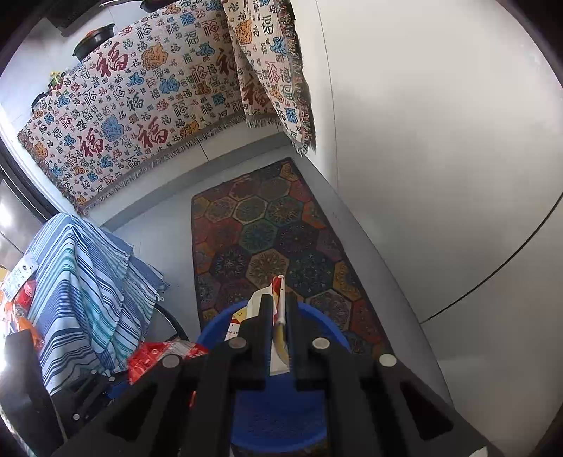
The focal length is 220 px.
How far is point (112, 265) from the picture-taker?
373mm

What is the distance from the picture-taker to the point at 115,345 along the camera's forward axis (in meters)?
0.269

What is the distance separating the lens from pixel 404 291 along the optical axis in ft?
1.323

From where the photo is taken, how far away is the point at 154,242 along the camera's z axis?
2.573 ft

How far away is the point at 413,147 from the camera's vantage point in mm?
230

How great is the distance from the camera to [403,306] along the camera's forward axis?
1.468ft

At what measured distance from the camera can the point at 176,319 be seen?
0.572 m

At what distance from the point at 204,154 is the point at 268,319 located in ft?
2.832

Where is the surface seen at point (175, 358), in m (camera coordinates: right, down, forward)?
(-0.036, 0.041, 0.064)

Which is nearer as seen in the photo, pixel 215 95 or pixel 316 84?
pixel 316 84

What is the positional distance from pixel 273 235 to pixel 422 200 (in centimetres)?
45.8

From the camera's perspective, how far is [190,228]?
2.524 ft

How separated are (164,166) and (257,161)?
0.401 metres

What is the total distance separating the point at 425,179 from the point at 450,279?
0.500ft

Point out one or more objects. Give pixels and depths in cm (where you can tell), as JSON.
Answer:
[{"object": "patterned hexagon rug", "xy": [267, 243], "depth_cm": 64.8}, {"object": "patterned cloth", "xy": [141, 105], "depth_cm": 52.6}, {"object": "blue striped cloth", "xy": [92, 281], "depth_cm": 26.3}, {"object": "basket", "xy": [278, 418]}]

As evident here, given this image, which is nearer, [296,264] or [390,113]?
[390,113]

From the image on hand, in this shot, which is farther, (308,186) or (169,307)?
(308,186)

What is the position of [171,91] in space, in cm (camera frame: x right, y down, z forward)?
(-35.9, -51.3, 53.6)
